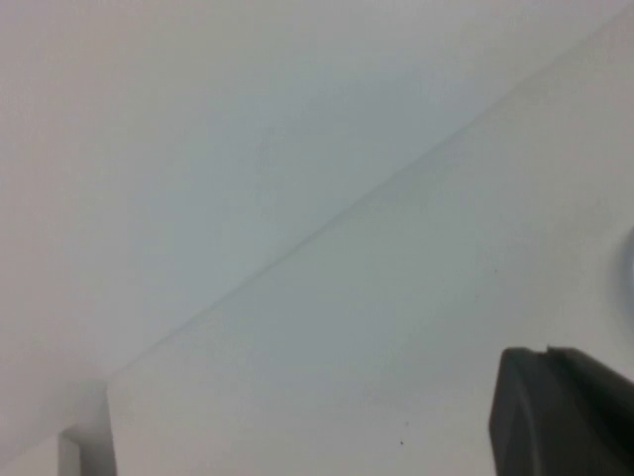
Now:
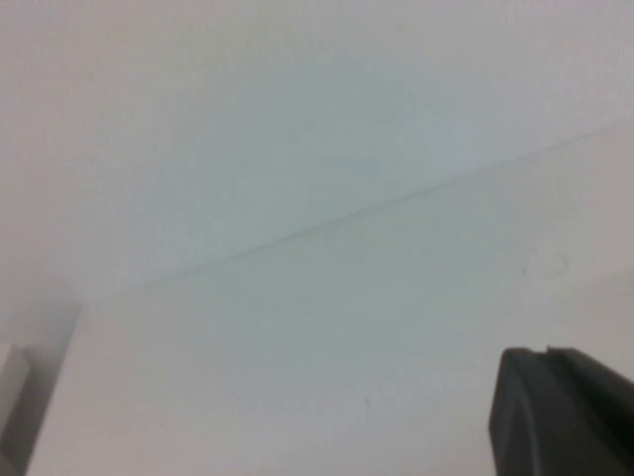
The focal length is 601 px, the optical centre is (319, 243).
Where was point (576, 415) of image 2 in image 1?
on the gripper
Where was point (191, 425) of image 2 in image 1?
out of view
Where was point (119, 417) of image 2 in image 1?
out of view
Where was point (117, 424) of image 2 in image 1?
out of view
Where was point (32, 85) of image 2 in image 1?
out of view
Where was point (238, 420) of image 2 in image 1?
out of view
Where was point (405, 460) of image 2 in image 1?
out of view
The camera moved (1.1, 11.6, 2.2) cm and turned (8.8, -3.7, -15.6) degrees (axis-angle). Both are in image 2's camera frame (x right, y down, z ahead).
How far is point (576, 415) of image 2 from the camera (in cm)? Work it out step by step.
Same point in image 1: it moves with the camera, so can't triangulate
Depth: about 8.9 cm
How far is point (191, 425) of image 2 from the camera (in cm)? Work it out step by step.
Same point in image 1: out of view, so can't triangulate
Depth: about 40.5 cm
